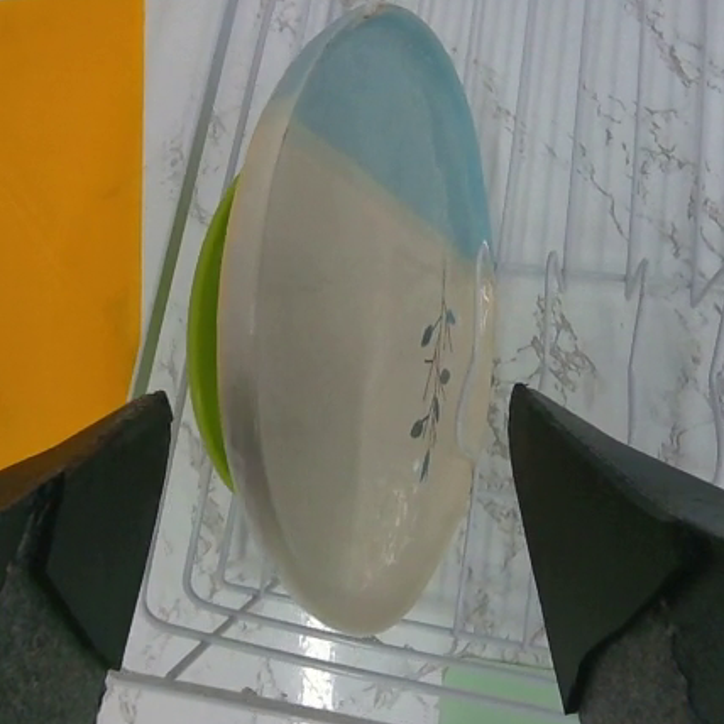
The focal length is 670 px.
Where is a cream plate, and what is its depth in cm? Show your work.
Position in the image: (356, 290)
Endpoints: (355, 10), (355, 633)
Span in pixels = 633 − 10 = 623 px
True span ≈ 18.7 cm
Depth = focal length × true span / span in pixels = 670 × 18.7 / 623 = 20.1 cm
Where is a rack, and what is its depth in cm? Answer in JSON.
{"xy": [667, 90], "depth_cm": 36.0}
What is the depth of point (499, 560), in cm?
31.4
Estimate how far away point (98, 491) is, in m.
0.106
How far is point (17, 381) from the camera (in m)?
0.373
